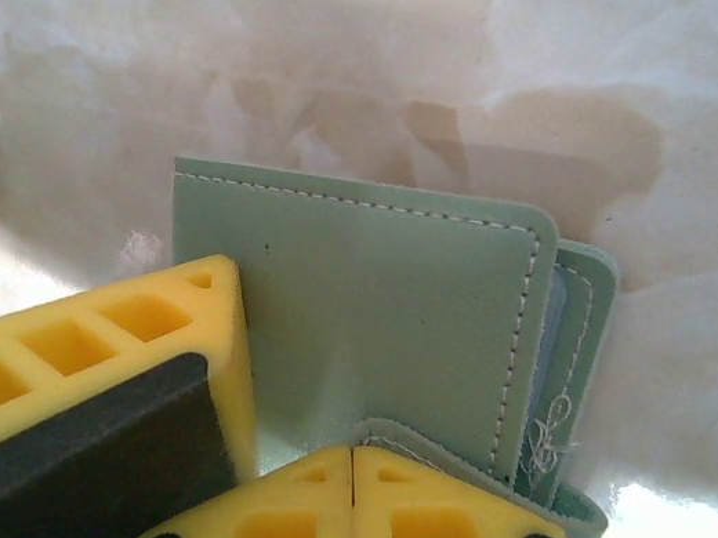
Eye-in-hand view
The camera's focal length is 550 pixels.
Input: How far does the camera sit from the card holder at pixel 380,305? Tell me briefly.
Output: From the lens, the card holder at pixel 380,305 is about 3.5 inches away.
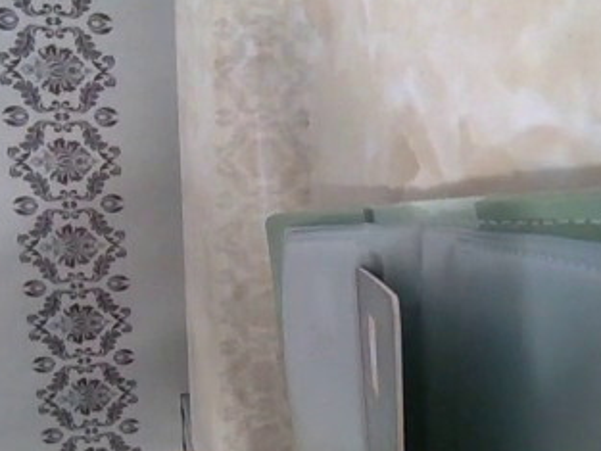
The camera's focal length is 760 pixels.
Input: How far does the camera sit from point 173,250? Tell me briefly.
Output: From the lens, point 173,250 is about 22.4 inches away.
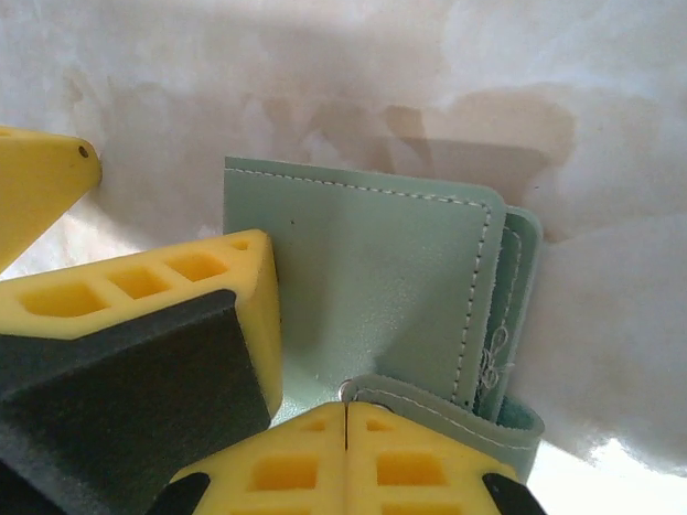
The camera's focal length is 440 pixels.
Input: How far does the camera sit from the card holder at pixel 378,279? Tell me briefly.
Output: From the lens, the card holder at pixel 378,279 is about 3.6 inches away.
